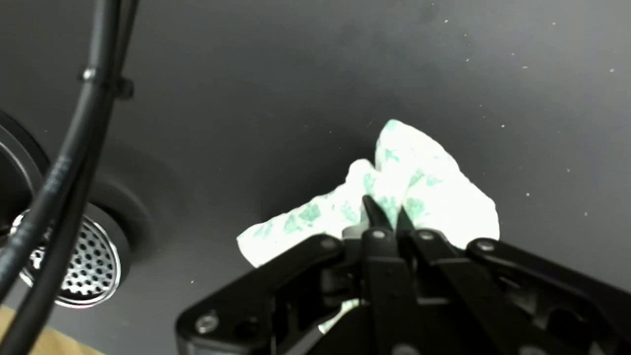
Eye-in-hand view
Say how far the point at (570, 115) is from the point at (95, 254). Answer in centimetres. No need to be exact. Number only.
36

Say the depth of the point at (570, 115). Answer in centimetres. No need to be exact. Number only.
25

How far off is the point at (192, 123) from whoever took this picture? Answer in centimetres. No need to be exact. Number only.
27

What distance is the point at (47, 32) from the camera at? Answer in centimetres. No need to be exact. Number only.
26

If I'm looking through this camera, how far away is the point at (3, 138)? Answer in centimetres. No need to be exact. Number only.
28

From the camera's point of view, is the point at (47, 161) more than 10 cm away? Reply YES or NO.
YES

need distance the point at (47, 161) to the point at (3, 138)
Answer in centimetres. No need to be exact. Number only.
3

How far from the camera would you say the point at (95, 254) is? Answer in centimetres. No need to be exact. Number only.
28

